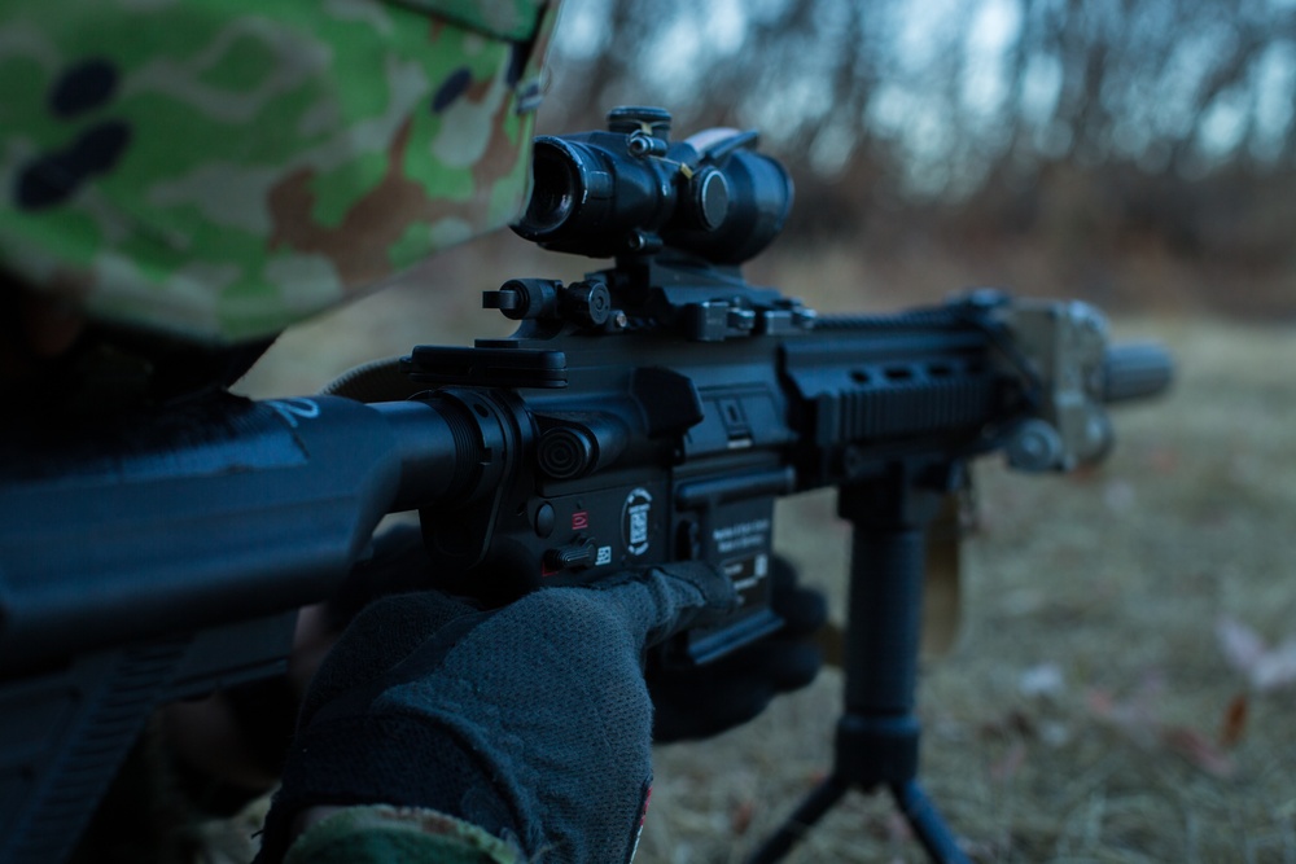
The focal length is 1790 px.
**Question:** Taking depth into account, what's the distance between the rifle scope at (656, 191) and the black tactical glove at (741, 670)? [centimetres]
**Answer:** 23

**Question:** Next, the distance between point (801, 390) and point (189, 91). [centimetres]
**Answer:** 36

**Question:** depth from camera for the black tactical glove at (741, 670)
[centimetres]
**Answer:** 81

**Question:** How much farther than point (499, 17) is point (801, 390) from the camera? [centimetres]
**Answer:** 24

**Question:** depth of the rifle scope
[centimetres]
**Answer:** 71

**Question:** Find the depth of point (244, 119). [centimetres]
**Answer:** 51

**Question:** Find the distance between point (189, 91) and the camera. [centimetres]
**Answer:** 50

